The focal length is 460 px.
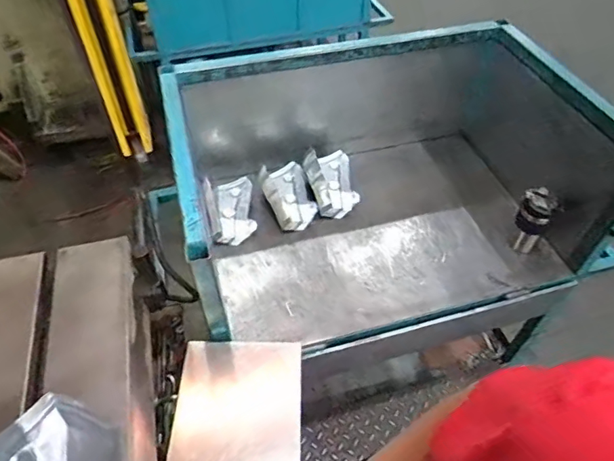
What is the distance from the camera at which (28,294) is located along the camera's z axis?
77.5 cm

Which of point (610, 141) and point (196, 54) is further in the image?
point (196, 54)

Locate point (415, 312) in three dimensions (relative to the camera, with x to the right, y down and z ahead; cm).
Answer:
(26.9, 20.5, 115.5)

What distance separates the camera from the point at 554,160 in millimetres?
1286

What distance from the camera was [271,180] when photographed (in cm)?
133.3

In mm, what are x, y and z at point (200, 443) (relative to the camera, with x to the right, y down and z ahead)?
(-183, 368, 799)

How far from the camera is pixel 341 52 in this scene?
48.01 inches

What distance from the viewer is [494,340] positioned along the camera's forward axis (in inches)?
65.02

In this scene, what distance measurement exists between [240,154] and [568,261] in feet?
3.29

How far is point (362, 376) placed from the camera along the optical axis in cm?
158.8

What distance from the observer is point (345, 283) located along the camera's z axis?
3.888 feet

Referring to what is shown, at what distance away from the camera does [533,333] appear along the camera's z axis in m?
1.57

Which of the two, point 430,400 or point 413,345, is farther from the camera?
point 413,345

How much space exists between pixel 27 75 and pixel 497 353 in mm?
2303

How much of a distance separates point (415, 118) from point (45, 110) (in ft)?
5.74

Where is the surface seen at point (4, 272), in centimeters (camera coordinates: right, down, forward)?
(-50.8, 7.0, 77.8)

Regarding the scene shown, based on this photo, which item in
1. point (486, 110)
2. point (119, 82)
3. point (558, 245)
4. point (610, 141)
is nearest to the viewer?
point (119, 82)

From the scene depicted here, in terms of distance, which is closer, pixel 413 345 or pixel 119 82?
pixel 119 82

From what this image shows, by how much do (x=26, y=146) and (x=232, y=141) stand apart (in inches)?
58.29

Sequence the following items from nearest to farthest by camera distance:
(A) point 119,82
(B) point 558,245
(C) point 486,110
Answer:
1. (A) point 119,82
2. (B) point 558,245
3. (C) point 486,110

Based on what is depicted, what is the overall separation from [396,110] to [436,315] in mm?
815

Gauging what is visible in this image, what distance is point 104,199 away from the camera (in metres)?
2.49

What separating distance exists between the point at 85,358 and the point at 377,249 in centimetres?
80.6
